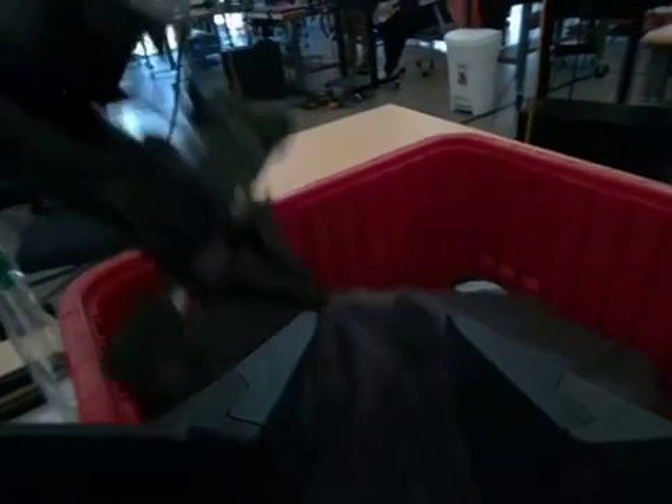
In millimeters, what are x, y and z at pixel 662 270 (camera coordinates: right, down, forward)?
(275, 16, 378)

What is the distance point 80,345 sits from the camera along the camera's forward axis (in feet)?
0.936

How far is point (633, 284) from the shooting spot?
404mm

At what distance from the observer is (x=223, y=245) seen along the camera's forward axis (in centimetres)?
25.6

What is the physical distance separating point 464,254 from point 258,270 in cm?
36.4

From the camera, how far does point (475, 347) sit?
8.6cm

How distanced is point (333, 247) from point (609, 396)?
0.430 metres

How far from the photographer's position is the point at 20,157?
222 millimetres

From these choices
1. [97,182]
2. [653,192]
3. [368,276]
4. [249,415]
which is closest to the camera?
[249,415]

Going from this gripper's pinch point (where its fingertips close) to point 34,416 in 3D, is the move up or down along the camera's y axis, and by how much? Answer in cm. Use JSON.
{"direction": "down", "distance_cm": 18.7}

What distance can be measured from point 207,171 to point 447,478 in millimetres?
260

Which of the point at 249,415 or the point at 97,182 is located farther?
the point at 97,182

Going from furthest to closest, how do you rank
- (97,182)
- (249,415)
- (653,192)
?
1. (653,192)
2. (97,182)
3. (249,415)

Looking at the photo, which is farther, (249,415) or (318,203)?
(318,203)

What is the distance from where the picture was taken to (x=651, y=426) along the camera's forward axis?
0.058 meters

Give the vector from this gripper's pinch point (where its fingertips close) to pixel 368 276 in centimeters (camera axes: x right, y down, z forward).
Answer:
(2.8, 1.0, 42.6)

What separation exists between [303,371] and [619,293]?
0.427 meters

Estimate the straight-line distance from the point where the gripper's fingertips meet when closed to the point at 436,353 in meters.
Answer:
0.274

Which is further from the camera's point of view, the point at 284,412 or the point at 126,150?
the point at 126,150

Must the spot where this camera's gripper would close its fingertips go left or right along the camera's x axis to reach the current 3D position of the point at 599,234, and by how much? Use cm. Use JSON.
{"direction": "right", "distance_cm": 23.3}

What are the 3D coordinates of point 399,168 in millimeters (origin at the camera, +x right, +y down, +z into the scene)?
(71, -93, 505)

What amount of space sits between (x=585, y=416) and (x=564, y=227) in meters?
0.433

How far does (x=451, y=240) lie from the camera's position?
0.570 metres

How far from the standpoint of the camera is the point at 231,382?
71mm

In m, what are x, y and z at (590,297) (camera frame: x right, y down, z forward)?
(0.252, 0.045, 0.446)

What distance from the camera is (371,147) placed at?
1.147m

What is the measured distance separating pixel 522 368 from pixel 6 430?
70 millimetres
